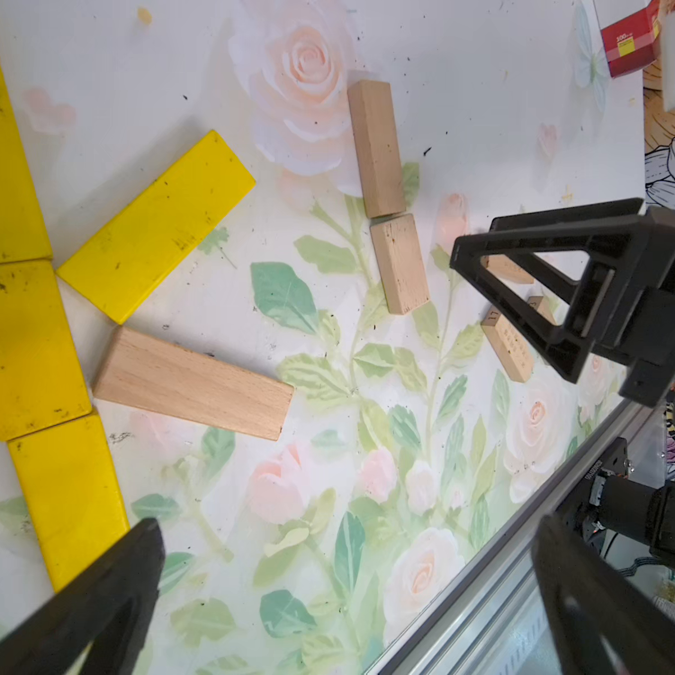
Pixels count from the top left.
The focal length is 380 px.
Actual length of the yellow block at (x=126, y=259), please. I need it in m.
Somewhere around 0.089 m.
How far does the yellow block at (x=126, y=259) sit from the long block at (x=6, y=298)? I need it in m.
Straight line: 0.041 m.
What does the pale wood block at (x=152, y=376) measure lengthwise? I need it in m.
Around 0.088 m, longest side.
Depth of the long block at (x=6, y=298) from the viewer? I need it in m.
Depth: 0.137 m.
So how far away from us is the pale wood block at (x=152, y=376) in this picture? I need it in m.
Estimated at 0.167 m.
